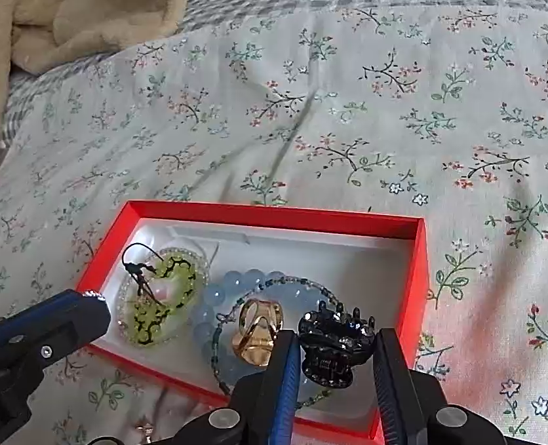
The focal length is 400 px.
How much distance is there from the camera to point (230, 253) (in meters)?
0.211

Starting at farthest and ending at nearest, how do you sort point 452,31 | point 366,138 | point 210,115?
1. point 210,115
2. point 452,31
3. point 366,138

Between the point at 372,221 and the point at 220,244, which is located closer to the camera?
the point at 372,221

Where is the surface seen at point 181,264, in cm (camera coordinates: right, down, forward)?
(-5.1, 2.2, 21.7)

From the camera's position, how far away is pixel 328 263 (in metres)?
0.180

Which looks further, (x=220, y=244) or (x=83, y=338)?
(x=220, y=244)

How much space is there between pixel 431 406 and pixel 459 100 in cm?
29.8

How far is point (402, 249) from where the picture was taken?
16.7cm

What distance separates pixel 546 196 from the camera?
0.203m

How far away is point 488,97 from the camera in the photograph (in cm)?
29.6

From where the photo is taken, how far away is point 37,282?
0.313 m

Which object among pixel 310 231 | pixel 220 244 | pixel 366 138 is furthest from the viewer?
pixel 366 138

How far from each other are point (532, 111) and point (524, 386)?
0.231 m

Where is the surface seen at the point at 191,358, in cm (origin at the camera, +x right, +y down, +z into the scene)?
(-3.9, 6.1, 17.5)

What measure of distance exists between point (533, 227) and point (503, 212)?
0.074 ft

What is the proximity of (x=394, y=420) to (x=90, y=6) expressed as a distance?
89.4 centimetres

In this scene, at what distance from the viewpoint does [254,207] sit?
0.650 feet

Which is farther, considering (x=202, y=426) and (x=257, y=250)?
(x=257, y=250)

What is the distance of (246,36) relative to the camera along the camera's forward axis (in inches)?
16.20

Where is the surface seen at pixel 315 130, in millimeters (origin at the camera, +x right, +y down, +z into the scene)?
(33, -74, 321)

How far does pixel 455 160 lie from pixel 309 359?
0.617ft

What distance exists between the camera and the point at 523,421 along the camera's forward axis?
13.7cm

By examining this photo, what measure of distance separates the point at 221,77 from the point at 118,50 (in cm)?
18.8
